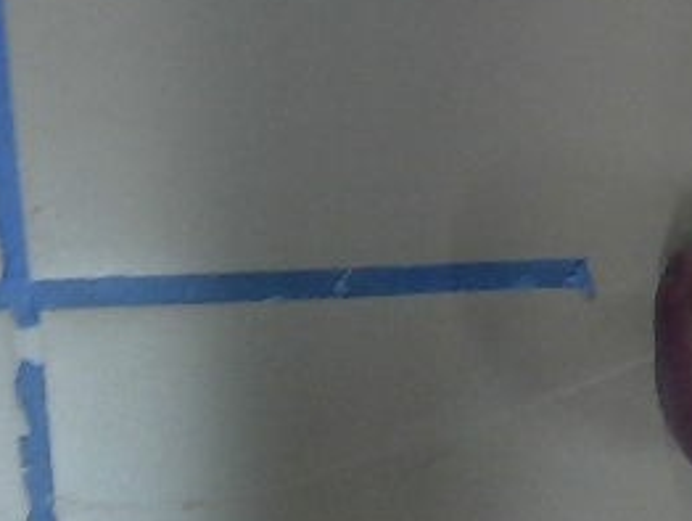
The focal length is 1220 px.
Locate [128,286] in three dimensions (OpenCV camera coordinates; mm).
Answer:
(-70, 9, 401)

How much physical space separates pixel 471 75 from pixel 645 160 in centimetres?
6.4

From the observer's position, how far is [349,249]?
403mm

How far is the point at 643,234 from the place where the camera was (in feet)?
1.340

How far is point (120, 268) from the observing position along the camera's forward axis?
401 mm

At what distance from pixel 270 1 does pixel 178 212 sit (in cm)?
7.3

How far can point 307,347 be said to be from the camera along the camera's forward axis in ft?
1.327

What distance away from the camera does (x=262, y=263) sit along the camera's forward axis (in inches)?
15.84

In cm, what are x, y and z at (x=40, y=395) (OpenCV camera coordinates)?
(-9.9, 4.4, 40.2)

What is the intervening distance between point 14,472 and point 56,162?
4.00 inches

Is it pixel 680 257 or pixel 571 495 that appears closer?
pixel 680 257

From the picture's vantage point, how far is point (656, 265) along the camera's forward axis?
40.9cm

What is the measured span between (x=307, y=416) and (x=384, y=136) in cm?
9.5

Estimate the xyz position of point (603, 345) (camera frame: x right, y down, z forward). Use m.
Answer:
(0.087, 0.028, 0.410)

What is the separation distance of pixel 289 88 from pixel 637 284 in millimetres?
132

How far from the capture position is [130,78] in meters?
0.398

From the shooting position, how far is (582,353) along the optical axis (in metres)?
0.410

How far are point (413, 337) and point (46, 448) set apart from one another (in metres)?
0.126

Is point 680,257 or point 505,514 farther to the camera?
point 505,514

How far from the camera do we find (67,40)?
0.396 meters
